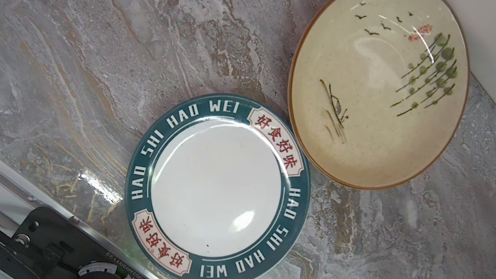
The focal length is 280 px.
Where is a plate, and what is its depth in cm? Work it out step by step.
Location: (217, 177)
Endpoints: (138, 243), (295, 139)
Apparent size = sqrt((295 - 138)**2 + (243 - 139)**2) = 188 px
Real size ~ 18.0 cm
Distance from the camera = focal length * real size / apparent size = 280 * 18.0 / 188 = 26.8 cm
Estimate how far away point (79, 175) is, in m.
0.275
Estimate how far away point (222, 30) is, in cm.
26.6
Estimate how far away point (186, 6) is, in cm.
25.9
